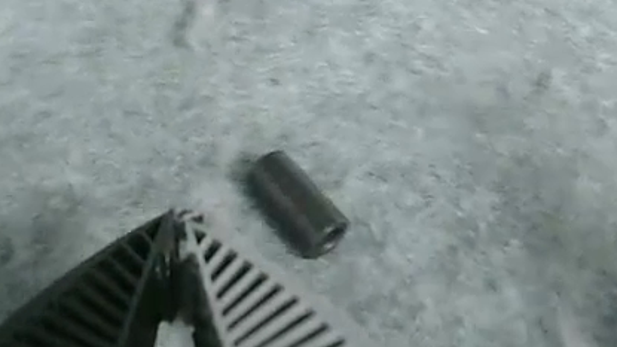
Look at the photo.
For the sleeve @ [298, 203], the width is 0.7 inches.
